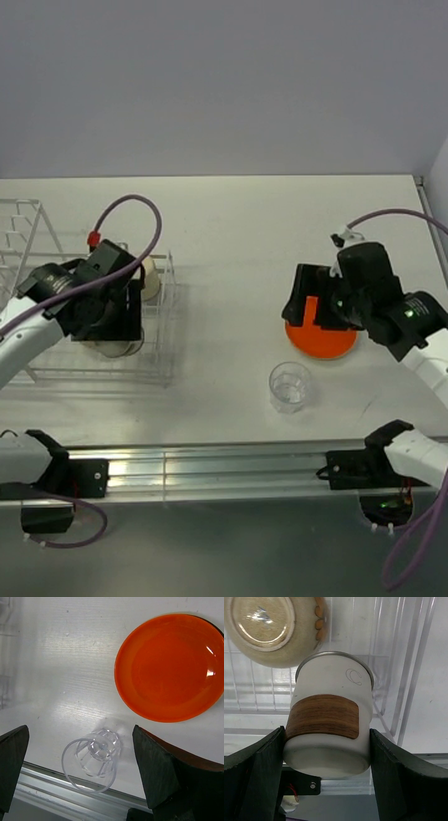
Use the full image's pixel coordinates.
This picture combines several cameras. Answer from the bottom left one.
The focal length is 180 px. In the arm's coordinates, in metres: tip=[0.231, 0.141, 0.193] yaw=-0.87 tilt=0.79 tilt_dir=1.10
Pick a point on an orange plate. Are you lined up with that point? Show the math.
Orange plate: pixel (172, 667)
Going straight down, the gripper lands at: (123, 702)
Error right in the picture ≈ 0.074 m
Error up in the picture ≈ 0.059 m
Picture right, in the arm's axes = (cos(yaw), sin(yaw)) = (cos(-0.87), sin(-0.87)) = (0.645, -0.764)
Picture up, in the arm's axes = (-sin(yaw), cos(yaw)) = (0.764, 0.645)
Move = error right × picture right + error up × picture up = 0.074 × (0.645, -0.764) + 0.059 × (0.764, 0.645) = (0.093, -0.018) m
New position = tip + move = (0.231, 0.141) + (0.093, -0.018) = (0.324, 0.123) m
Length of the move = √(0.093² + (-0.018)²) = 0.095 m
Lined up (within 0.02 m)? 0.095 ≥ 0.02, so no
